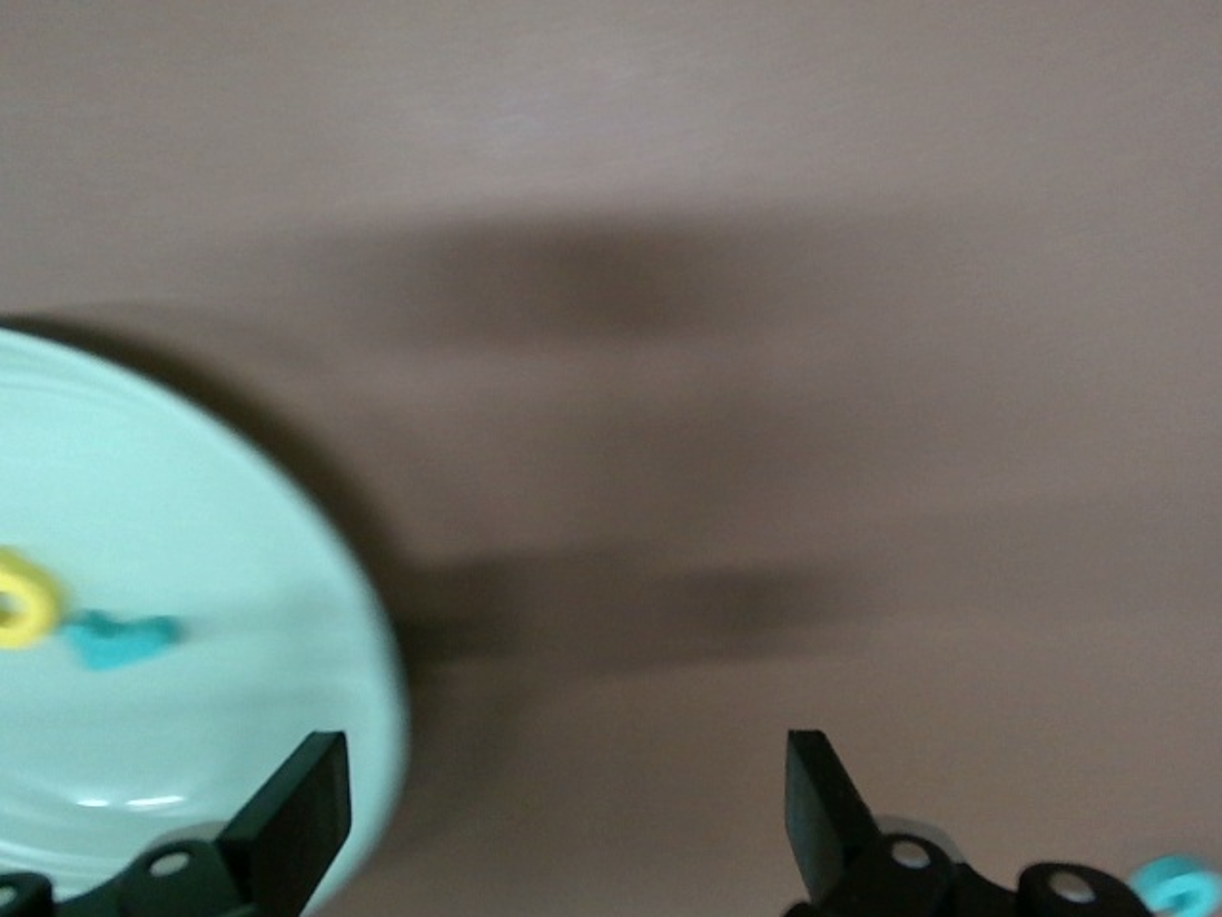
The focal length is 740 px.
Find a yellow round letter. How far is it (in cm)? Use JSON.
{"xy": [23, 598], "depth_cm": 19.7}
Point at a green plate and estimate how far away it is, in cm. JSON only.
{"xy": [174, 575], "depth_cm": 20.0}
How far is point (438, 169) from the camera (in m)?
0.176
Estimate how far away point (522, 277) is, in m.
0.185
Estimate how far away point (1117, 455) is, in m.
0.207
